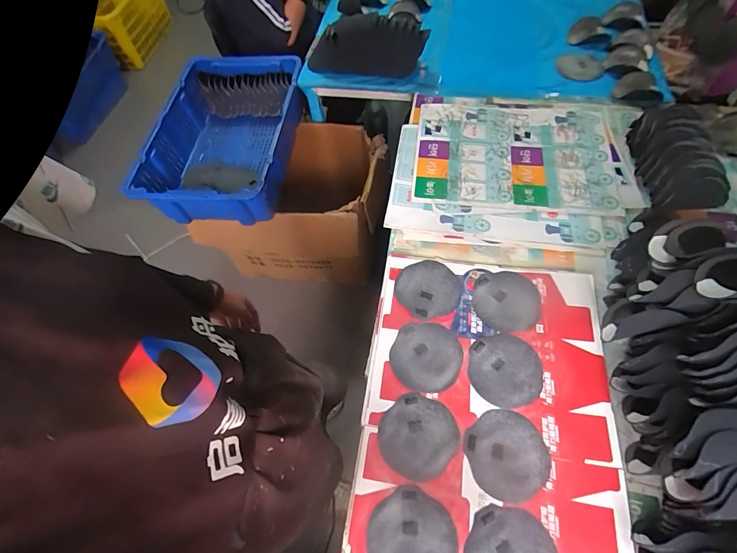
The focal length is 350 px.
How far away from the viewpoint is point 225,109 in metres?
1.440

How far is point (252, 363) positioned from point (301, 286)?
1419mm

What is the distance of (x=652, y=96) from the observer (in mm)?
1118

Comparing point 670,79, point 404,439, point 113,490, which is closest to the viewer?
point 113,490

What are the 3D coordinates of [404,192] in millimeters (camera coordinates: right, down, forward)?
(100, -235, 986)

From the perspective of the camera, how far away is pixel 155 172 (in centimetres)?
117.1

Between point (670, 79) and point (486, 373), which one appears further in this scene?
point (670, 79)

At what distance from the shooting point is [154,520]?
0.256 m

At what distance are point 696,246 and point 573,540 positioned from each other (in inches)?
23.40

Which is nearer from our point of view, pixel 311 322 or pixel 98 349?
pixel 98 349

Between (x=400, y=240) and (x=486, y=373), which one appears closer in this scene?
(x=486, y=373)

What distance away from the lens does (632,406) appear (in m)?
0.694

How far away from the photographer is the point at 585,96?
117.5 centimetres

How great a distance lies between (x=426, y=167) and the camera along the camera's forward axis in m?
1.017

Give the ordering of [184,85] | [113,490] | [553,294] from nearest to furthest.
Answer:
[113,490] < [553,294] < [184,85]

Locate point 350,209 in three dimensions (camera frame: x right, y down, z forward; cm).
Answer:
(-6.1, -23.0, 121.9)

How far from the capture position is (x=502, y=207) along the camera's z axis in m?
0.939

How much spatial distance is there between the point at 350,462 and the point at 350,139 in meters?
1.257

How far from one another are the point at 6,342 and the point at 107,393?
6.1cm

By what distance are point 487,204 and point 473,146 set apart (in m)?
0.221

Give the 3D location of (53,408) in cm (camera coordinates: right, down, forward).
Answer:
(-18.5, 7.8, 20.8)

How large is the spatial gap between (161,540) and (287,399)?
225 mm

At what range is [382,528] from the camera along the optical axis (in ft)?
2.019
